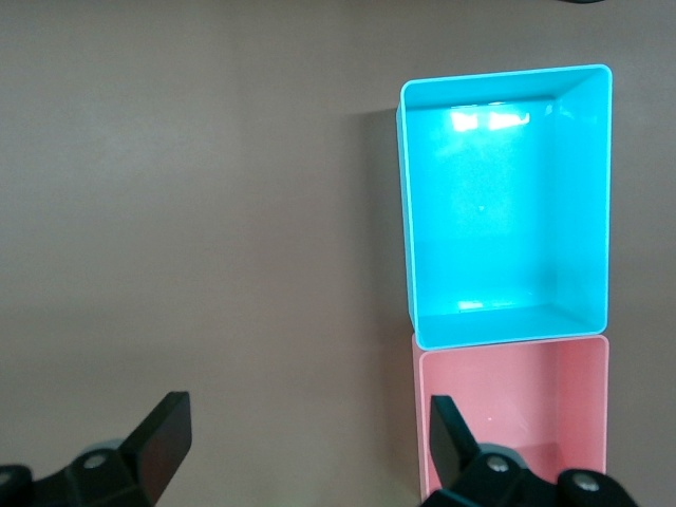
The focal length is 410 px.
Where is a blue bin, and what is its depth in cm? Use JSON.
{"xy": [505, 150], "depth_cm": 56.8}
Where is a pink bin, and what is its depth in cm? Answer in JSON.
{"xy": [529, 396], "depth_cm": 62.0}
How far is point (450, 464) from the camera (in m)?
0.12
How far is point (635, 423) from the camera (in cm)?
63.2
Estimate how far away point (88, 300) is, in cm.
59.1
